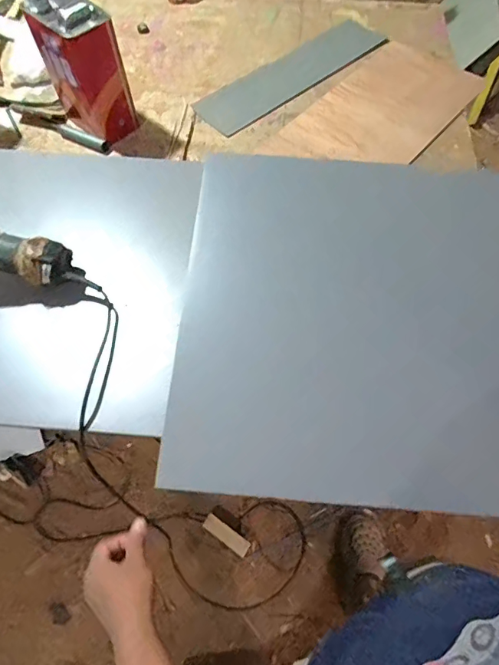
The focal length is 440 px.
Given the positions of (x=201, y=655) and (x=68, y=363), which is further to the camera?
(x=201, y=655)

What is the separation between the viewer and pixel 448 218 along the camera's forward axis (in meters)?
0.826

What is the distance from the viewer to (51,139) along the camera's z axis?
103.1 centimetres

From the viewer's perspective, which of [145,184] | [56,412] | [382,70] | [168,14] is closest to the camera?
[56,412]

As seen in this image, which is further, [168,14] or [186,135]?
[168,14]

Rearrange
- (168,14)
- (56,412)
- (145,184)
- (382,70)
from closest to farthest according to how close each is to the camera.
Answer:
(56,412), (145,184), (382,70), (168,14)

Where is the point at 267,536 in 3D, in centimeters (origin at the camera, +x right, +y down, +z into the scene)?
(6.1, 65.3, 141.4)

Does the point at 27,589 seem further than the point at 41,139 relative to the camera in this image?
Yes

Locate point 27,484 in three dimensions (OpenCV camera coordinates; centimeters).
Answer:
(-72.3, 49.6, 146.5)

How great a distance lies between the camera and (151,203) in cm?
97.0

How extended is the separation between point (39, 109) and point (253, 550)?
54.09 inches

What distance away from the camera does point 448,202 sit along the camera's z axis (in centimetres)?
81.7

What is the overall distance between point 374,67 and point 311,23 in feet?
0.942

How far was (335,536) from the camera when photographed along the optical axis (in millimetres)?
1387

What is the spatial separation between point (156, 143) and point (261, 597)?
131.5 centimetres

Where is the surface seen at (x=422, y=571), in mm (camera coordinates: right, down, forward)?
(258, 355, 649)

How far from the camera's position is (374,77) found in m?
1.130

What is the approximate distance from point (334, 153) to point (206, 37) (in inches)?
24.08

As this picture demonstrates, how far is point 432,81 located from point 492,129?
1.400 metres

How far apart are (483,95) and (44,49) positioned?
80.43 inches

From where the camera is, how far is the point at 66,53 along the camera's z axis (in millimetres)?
841

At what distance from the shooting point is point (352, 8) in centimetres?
128.7

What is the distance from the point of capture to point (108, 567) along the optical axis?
0.576 meters
